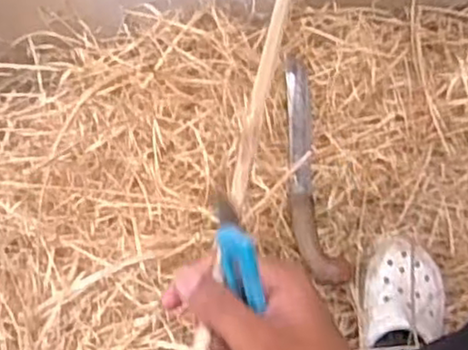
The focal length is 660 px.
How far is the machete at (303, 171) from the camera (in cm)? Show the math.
Opposite edges: (286, 63), (337, 284)
Physical size ≈ 31.5 cm
Size in the image = √((337 − 286)² + (284 − 63)²) = 227 px
Distance from the camera = focal length × physical size ÷ size in the image = 660 × 31.5 ÷ 227 = 91.6 cm
